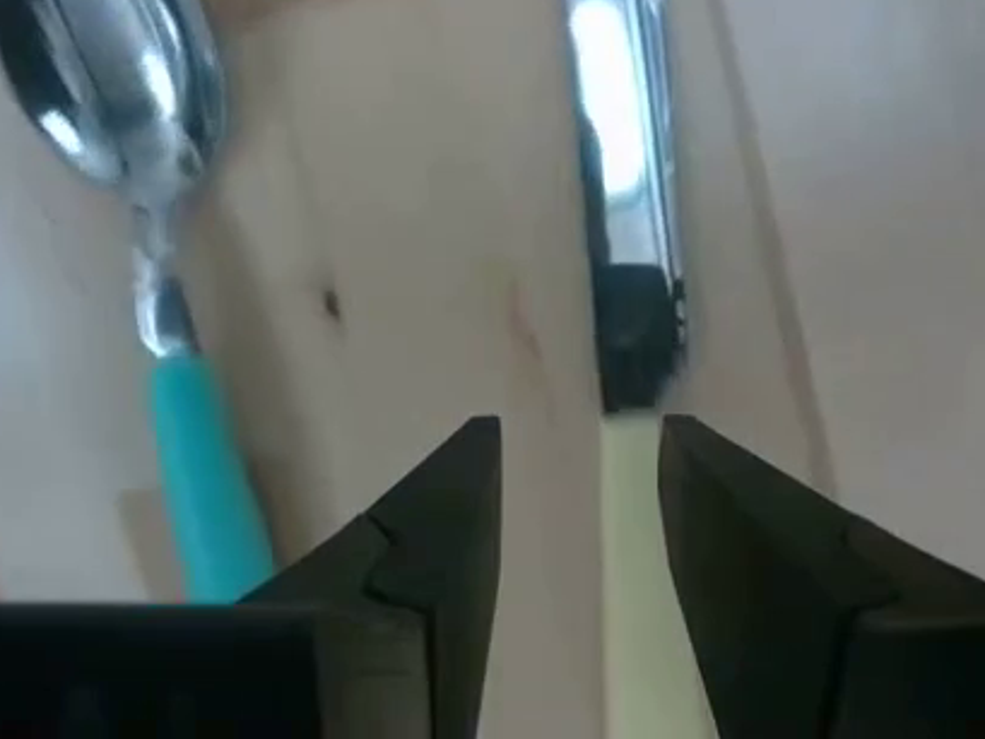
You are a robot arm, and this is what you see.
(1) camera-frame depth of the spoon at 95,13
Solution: 4.8 in.
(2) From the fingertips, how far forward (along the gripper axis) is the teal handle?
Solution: 0.8 in.
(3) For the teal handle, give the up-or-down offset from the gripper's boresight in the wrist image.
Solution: 0.9 in down.
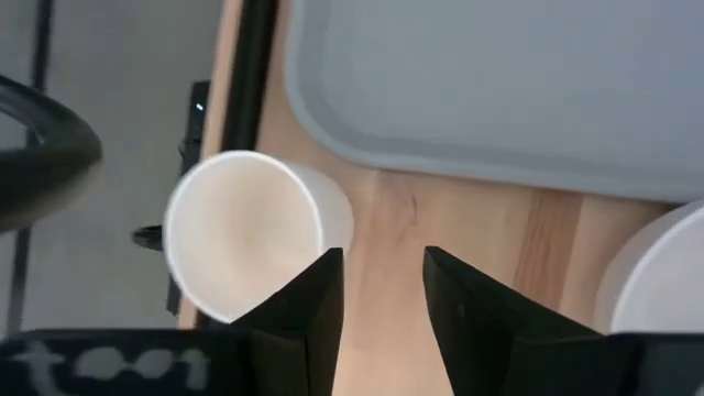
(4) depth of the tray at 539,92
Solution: 8.5 in.
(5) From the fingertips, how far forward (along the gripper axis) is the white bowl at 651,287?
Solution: 3.3 in.
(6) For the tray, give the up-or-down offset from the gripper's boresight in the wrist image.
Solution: 1.7 in up.
